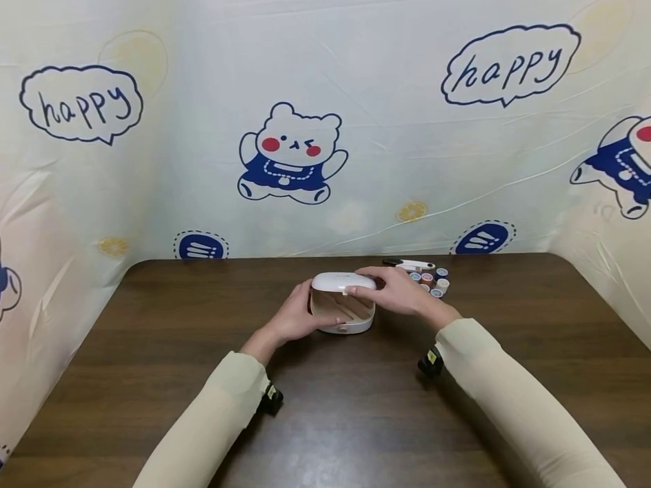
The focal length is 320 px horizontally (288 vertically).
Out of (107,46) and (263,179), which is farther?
(263,179)

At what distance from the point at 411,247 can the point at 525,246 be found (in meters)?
0.268

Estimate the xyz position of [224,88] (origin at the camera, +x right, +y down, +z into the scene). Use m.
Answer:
(-0.150, -0.258, 0.480)

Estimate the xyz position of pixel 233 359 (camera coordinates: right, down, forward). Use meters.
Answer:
(-0.123, 0.172, 0.432)

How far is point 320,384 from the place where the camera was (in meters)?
0.519

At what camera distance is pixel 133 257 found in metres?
0.731

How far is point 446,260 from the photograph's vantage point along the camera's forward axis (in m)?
0.806

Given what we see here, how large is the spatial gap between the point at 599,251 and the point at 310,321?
61.7 cm

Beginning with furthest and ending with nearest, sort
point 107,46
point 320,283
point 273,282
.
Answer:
point 273,282, point 320,283, point 107,46

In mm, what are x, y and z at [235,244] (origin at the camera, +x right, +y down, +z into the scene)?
(-206, 2, 734)

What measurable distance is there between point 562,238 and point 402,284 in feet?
1.577

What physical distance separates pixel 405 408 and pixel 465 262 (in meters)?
0.439

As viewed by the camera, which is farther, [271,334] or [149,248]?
[149,248]

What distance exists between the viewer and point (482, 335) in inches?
17.27

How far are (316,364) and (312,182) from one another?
359mm

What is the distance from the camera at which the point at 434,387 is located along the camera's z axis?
0.513 metres

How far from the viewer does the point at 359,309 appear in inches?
23.33

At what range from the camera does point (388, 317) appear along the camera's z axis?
0.631m

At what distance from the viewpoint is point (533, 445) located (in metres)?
0.362

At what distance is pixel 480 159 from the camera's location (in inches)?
23.19

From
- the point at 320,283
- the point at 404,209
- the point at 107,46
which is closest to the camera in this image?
the point at 107,46

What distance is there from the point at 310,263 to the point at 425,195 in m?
0.322
